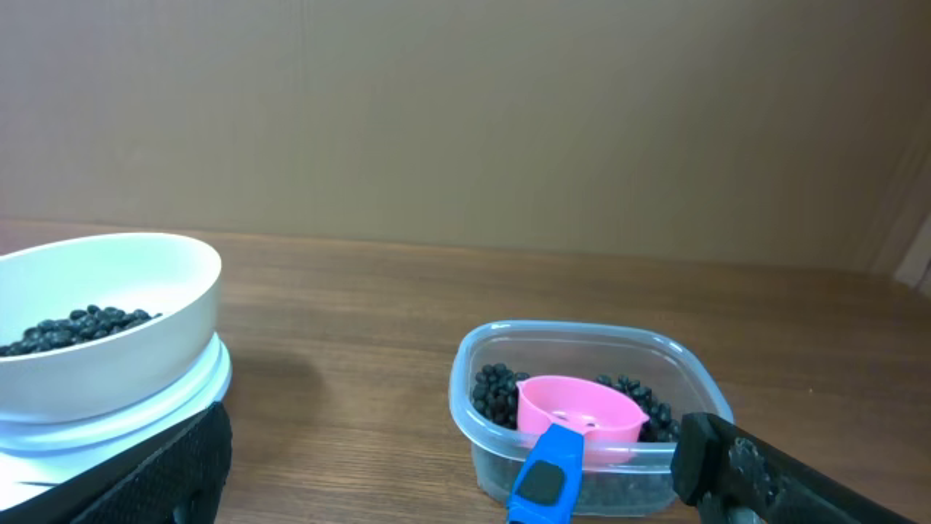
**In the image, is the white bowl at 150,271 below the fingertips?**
no

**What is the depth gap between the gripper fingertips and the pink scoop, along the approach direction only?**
7.0 in

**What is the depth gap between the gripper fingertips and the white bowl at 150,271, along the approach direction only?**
10.5 in

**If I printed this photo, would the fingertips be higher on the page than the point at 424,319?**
no

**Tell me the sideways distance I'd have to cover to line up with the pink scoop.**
right: 2.9 in

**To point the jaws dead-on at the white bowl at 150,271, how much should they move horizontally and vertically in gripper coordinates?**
left: 10.0 in; down: 3.7 in

